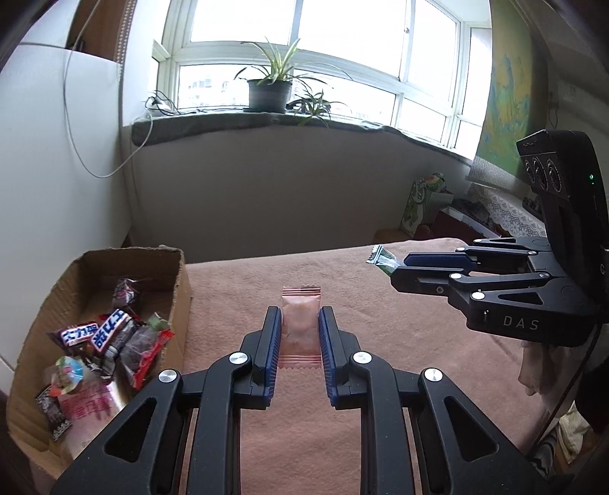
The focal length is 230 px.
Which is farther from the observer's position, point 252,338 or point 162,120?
point 162,120

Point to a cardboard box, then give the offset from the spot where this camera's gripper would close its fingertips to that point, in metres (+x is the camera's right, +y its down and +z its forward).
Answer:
[179, 289], offset (-0.113, 0.000, 0.068)

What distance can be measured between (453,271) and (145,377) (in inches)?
8.91

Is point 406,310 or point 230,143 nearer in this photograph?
point 406,310

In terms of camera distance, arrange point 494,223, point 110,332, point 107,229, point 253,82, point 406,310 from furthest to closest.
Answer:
point 494,223, point 253,82, point 107,229, point 406,310, point 110,332

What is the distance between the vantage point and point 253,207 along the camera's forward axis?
746 mm

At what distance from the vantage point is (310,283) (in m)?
0.315

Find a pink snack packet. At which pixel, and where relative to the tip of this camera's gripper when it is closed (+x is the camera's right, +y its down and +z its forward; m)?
(301, 329), offset (0.001, 0.005, -0.014)

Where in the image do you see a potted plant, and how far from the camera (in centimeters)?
(268, 91), 60.0 centimeters

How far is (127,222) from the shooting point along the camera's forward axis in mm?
579

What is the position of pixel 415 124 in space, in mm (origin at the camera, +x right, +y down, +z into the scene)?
(977, -1094, 1595)

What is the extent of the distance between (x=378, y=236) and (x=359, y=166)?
0.364 m

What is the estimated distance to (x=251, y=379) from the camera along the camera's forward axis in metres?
0.073

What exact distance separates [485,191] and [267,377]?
144.8 centimetres

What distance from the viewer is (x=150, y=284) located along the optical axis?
25.1 centimetres

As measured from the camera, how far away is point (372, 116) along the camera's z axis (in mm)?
1472

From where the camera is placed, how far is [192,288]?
277 millimetres

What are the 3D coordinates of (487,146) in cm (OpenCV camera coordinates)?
(105.9, -60.6, 89.8)

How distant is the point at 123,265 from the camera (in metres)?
0.233

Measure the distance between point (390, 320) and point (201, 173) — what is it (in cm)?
62.8

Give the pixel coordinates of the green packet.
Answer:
(381, 261)
